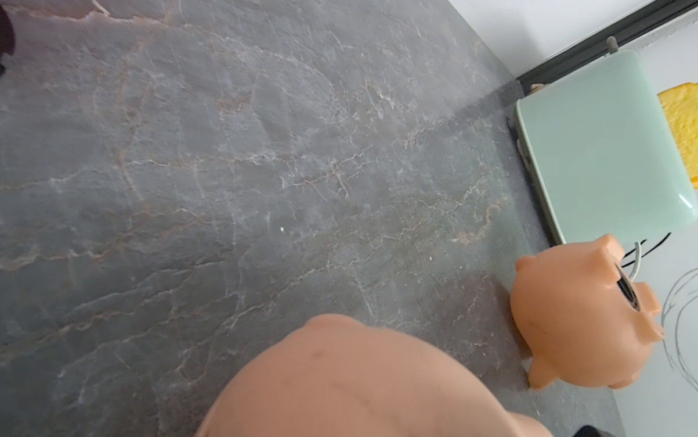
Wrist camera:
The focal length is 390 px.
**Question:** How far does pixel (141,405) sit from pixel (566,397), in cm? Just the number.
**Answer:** 44

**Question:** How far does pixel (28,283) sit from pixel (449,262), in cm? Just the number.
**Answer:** 26

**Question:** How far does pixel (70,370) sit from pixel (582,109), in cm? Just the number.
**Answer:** 57

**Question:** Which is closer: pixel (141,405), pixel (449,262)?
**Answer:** pixel (141,405)

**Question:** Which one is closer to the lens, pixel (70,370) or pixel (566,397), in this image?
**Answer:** pixel (70,370)

